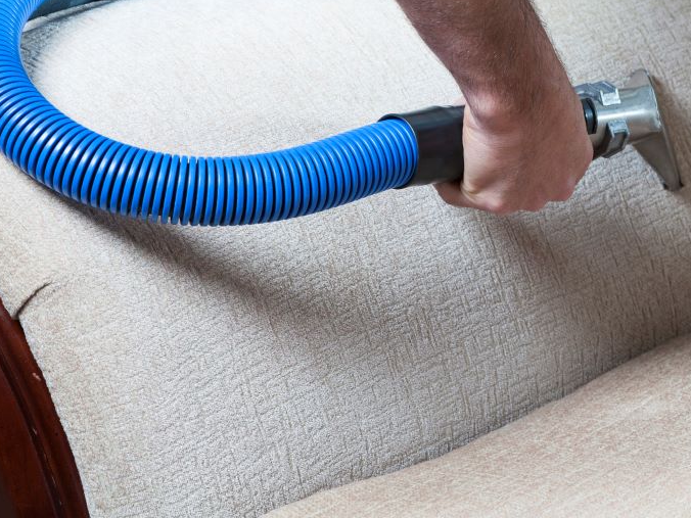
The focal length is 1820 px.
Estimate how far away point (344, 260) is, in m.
1.225
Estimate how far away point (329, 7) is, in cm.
133.0
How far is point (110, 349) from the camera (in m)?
1.140
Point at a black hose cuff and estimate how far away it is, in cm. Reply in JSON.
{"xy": [435, 143], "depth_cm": 118.8}
